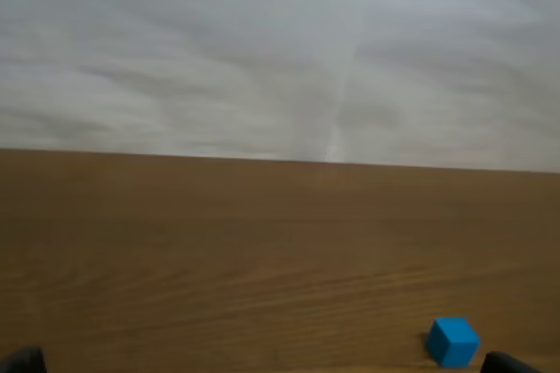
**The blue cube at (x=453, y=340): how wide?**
In reality, the blue cube at (x=453, y=340) is 3.8 cm wide.

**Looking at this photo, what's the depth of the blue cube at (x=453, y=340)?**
Relative to the camera, the blue cube at (x=453, y=340) sits at a depth of 33.7 cm.

